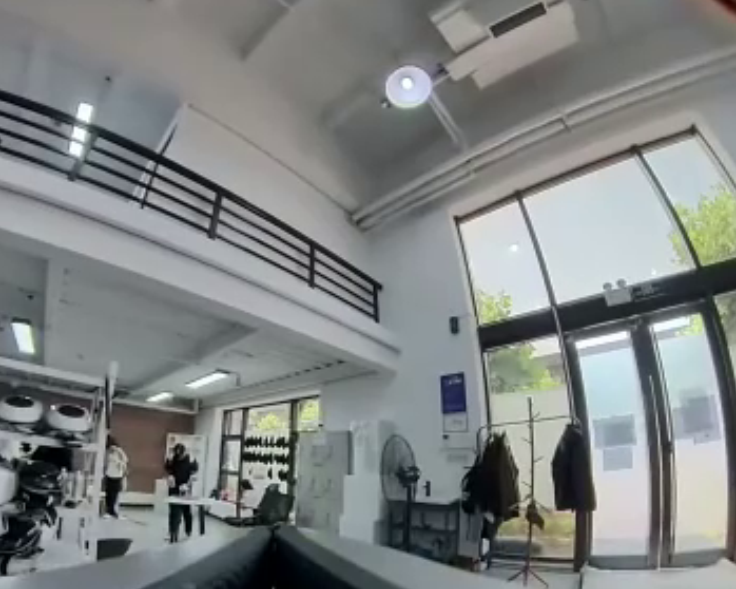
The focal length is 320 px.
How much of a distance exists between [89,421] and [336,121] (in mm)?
4940

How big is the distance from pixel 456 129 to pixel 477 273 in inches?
76.85

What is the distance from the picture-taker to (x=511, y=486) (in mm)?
2755

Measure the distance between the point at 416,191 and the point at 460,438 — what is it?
11.339ft

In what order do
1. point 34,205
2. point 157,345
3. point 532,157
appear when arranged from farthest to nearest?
1. point 532,157
2. point 157,345
3. point 34,205

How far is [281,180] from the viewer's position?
14.082 ft

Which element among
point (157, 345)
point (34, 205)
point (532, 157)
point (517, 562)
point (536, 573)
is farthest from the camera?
point (532, 157)

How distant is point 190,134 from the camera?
3301 mm

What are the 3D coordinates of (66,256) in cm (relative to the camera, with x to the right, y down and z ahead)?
(-199.6, -39.1, 160.3)

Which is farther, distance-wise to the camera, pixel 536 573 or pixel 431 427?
pixel 431 427

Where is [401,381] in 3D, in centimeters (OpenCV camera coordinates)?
(47.3, 112.1, 418.8)

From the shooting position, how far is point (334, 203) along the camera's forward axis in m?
5.147

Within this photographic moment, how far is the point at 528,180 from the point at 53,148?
541.0 cm

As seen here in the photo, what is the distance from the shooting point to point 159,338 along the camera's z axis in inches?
134.85

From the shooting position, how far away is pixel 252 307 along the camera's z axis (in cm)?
264.2

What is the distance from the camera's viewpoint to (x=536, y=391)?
3.457 meters

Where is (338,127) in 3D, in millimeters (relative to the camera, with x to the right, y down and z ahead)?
(-355, -2568, 4881)

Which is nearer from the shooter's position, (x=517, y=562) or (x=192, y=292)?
(x=192, y=292)

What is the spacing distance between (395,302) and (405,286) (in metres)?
0.287

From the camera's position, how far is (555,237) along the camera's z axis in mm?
4058

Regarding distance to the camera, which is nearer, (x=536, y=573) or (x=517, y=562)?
(x=536, y=573)

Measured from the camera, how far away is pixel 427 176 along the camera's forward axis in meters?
4.725

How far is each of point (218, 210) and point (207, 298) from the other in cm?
111.1
